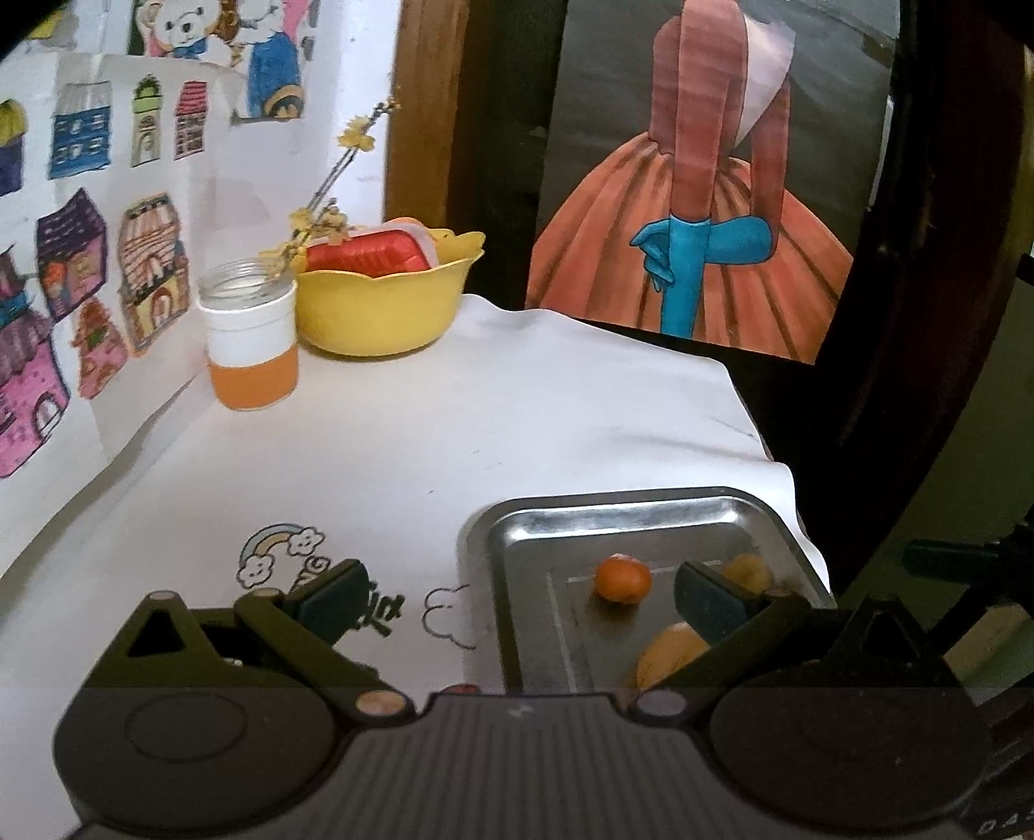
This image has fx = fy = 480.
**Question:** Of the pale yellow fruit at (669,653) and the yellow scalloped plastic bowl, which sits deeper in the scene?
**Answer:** the yellow scalloped plastic bowl

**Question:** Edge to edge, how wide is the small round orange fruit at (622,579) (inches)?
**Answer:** 1.2 inches

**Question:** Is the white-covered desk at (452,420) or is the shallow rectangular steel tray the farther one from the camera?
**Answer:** the white-covered desk

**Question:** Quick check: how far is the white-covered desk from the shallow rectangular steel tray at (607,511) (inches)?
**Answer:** 5.8 inches

